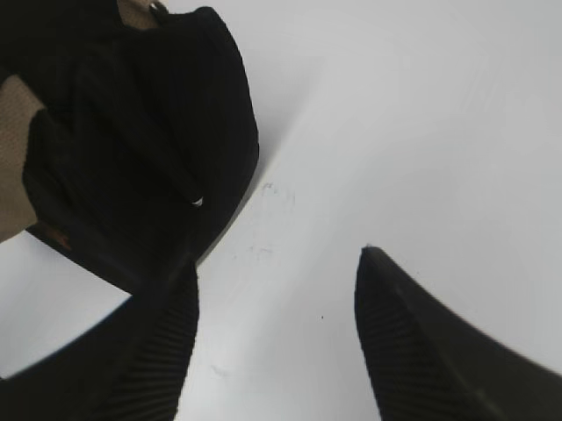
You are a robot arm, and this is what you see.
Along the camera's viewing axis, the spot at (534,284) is thirty-three centimetres out.
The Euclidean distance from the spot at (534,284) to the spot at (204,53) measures thirty centimetres.
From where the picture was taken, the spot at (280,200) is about thirty-six centimetres away.
